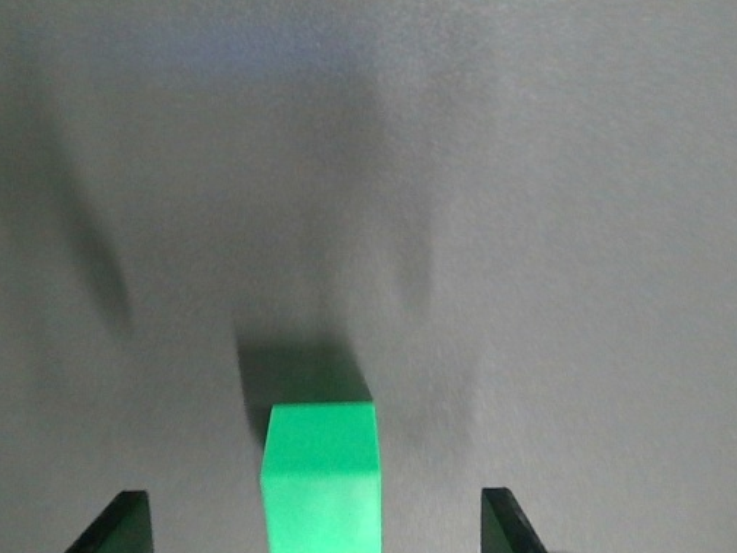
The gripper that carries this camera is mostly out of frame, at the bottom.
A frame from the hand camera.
**Question:** Depth reading at the green cube, in cm? Round it. Don't use digits.
**Answer:** sixteen centimetres

